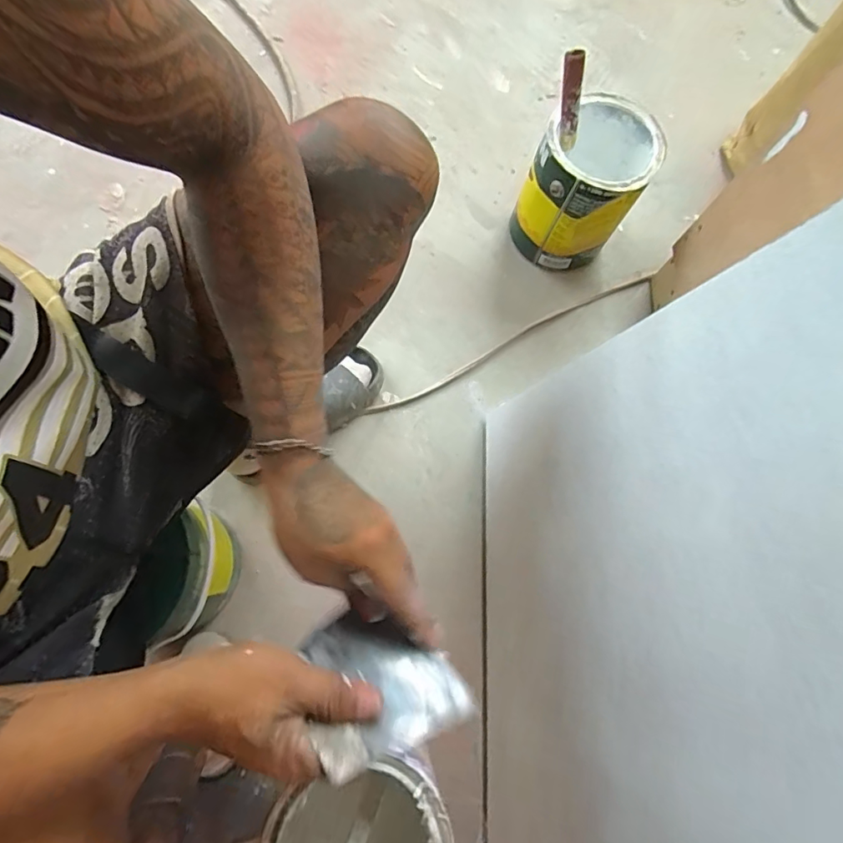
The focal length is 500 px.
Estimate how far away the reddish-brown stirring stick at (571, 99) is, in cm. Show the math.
Edge pixels: (575, 48), (566, 151)
True span ≈ 13.3 cm
Apparent span = √((575 - 566)² + (151 - 48)²) = 103 px
Distance = focal length × true span / apparent span = 500 × 13.3 / 103 = 64.6 cm
